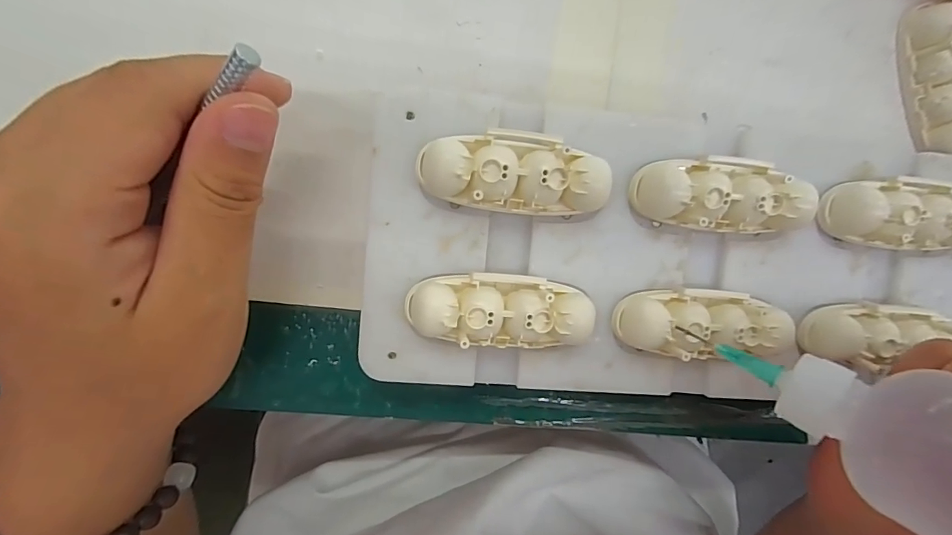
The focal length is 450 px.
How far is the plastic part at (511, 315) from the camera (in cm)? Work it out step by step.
Opposite edges: (405, 310), (595, 310)
True span ≈ 6.3 cm
Apparent span = 595 - 405 = 190 px
Depth = focal length × true span / apparent span = 450 × 6.3 / 190 = 14.9 cm
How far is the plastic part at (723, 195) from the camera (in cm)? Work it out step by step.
Opposite edges: (628, 188), (818, 200)
True span ≈ 6.6 cm
Apparent span = √((818 - 628)² + (200 - 188)²) = 190 px
Depth = focal length × true span / apparent span = 450 × 6.6 / 190 = 15.6 cm
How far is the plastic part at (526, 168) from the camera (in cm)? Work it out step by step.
Opposite edges: (417, 159), (611, 185)
True span ≈ 6.4 cm
Apparent span = √((611 - 417)² + (185 - 159)²) = 196 px
Depth = focal length × true span / apparent span = 450 × 6.4 / 196 = 14.7 cm
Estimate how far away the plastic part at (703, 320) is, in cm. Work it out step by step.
Opposite edges: (612, 324), (795, 324)
True span ≈ 6.4 cm
Apparent span = 795 - 612 = 183 px
Depth = focal length × true span / apparent span = 450 × 6.4 / 183 = 15.7 cm
